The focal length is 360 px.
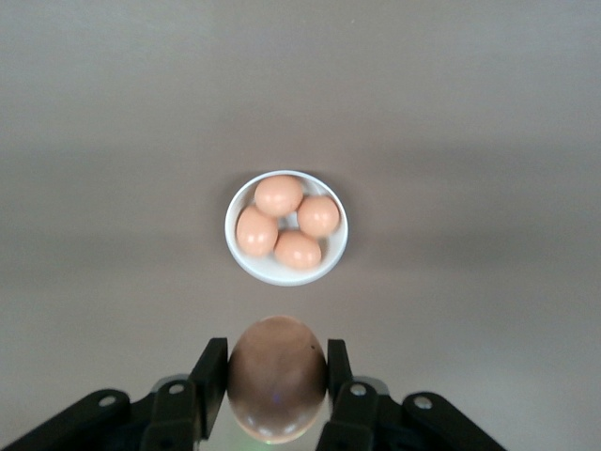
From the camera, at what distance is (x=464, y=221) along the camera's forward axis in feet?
1.312

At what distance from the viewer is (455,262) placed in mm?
420

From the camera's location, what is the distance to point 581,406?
0.506 meters

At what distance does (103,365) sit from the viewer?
486 millimetres

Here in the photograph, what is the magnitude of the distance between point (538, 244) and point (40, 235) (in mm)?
569

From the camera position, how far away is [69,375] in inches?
19.40

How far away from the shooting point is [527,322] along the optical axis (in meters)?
0.452

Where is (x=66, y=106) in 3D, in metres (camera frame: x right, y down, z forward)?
(-0.235, -0.119, 0.357)

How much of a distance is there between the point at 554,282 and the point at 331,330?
0.899 ft

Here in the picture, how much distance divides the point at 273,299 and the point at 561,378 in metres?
0.405

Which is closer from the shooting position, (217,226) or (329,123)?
(329,123)

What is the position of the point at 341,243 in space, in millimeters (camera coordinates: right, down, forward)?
(39, 17, 370)

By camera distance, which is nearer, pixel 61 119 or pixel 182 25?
pixel 182 25

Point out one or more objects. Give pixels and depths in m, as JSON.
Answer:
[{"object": "brown egg", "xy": [277, 376], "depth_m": 0.140}]

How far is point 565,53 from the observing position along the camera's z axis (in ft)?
1.098

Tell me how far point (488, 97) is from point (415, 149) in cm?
8.3

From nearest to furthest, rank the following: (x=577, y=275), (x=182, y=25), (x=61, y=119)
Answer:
(x=182, y=25), (x=61, y=119), (x=577, y=275)

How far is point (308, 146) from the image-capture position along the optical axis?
14.56 inches
